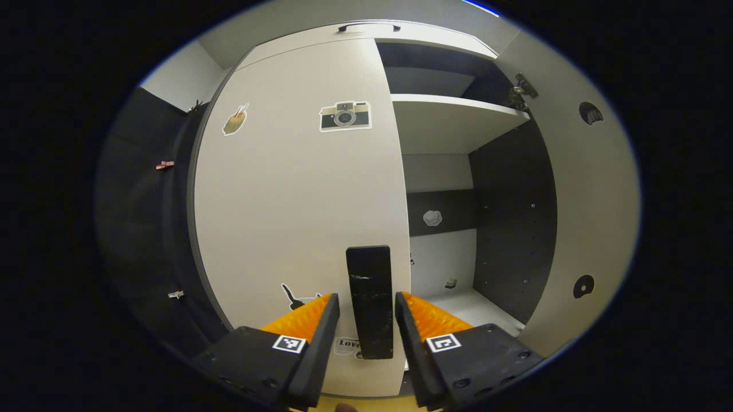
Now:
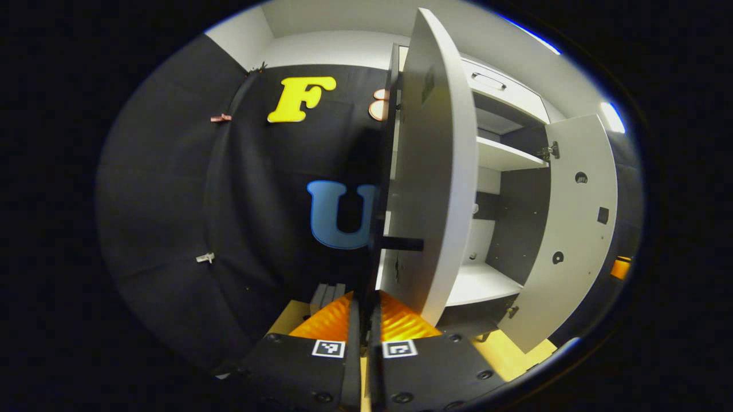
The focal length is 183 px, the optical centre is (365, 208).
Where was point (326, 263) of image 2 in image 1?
hidden
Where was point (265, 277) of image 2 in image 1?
hidden
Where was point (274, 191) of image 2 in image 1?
hidden
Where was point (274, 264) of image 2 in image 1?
hidden
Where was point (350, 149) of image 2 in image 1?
hidden
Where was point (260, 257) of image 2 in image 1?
hidden
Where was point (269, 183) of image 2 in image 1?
hidden
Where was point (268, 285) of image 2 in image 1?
hidden
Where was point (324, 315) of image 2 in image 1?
on the gripper
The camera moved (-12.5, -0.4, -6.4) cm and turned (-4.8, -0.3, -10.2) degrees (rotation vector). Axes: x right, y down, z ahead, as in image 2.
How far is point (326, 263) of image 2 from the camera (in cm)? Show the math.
Same point in image 1: hidden, so can't triangulate
Depth by eye: about 48.7 cm
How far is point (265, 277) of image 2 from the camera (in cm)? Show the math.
Same point in image 1: hidden, so can't triangulate
Depth by eye: about 49.5 cm
